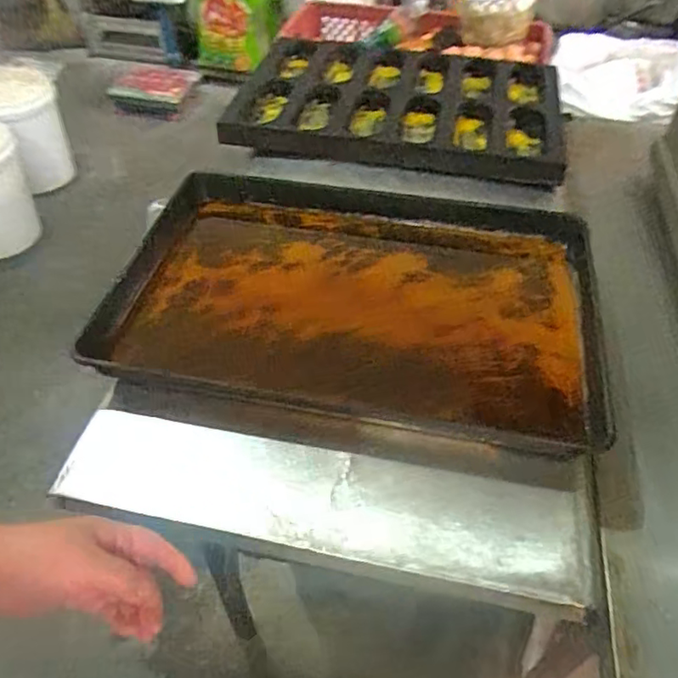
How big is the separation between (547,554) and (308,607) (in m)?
0.79

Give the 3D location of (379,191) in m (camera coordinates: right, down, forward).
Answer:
(0.063, -0.231, 0.934)

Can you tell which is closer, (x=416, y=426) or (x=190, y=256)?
(x=416, y=426)

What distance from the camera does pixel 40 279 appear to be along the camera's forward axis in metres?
2.00

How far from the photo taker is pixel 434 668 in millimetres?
1158

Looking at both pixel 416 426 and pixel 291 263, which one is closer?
pixel 416 426

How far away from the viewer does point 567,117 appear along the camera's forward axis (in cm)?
130.2

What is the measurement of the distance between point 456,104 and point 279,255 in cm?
52.6

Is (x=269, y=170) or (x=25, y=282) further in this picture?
(x=25, y=282)

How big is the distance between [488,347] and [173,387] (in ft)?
1.30

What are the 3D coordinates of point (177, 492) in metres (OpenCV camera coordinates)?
(-0.168, 0.160, 0.623)

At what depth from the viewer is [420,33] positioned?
5.346 ft

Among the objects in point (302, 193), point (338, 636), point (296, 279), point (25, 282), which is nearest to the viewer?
point (296, 279)

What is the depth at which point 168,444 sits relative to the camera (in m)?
0.67

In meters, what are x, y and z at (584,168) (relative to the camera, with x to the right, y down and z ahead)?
(0.487, -0.337, 1.179)

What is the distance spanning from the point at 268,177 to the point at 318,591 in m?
0.84

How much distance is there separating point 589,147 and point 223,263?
2.629 ft

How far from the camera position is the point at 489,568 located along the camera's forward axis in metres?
0.56

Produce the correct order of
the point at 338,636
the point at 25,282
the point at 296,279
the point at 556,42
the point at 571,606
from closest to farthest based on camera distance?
the point at 571,606 → the point at 296,279 → the point at 338,636 → the point at 556,42 → the point at 25,282

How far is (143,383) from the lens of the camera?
0.69 metres

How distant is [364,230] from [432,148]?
0.22m

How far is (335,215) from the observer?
94.4cm

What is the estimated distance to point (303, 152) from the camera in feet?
3.51
